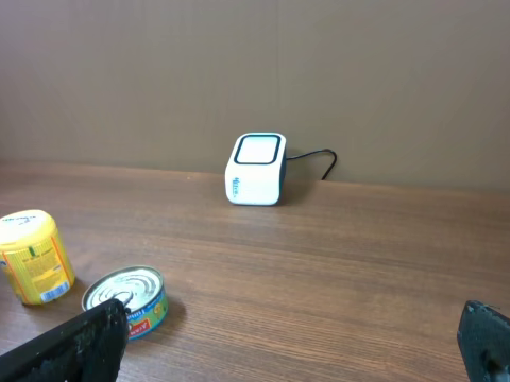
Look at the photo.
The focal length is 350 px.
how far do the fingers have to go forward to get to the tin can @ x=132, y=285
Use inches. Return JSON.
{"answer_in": 7.8}
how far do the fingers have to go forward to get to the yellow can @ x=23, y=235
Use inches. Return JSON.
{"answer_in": 8.4}
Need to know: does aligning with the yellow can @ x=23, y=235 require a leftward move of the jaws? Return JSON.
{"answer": true}
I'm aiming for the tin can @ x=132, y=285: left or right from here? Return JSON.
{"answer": "left"}
